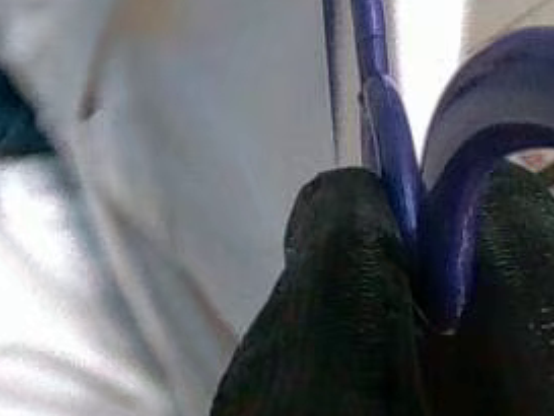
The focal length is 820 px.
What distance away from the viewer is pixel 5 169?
0.261 m

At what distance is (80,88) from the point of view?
261 millimetres

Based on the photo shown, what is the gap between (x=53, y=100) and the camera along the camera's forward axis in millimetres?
266

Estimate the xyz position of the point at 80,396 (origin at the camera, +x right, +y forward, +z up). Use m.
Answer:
(-0.053, 0.238, -0.051)

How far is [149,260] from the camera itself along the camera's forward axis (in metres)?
0.259

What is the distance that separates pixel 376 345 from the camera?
65 millimetres

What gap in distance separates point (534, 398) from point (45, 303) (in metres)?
0.203

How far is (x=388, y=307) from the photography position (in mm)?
68

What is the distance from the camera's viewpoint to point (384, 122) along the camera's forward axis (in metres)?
0.093

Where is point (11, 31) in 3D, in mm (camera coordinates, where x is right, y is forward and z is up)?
(-83, 258, 55)

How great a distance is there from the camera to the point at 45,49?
0.258 metres

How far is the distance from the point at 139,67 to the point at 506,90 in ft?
0.683

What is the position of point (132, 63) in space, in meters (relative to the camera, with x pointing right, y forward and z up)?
(-0.044, 0.254, 0.045)

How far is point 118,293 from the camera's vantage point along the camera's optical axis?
0.261m
